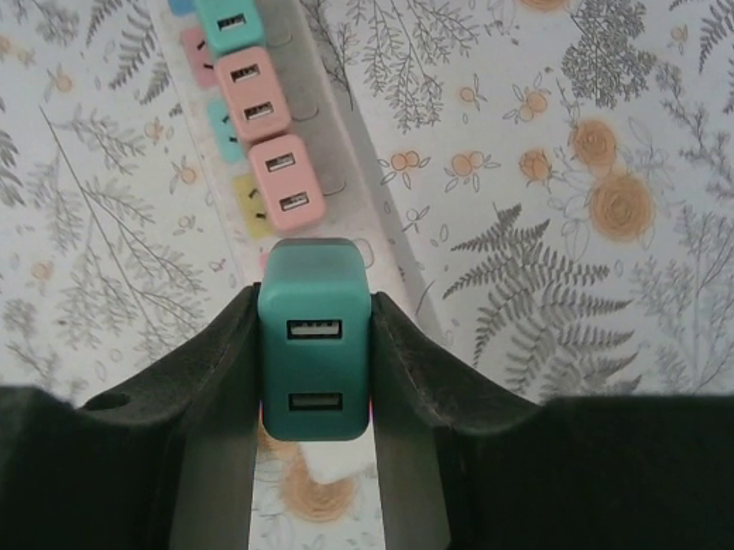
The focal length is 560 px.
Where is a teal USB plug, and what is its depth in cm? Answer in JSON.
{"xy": [315, 295], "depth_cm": 12.3}
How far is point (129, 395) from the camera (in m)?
0.077
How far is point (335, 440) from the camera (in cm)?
13.1
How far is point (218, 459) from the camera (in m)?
0.076
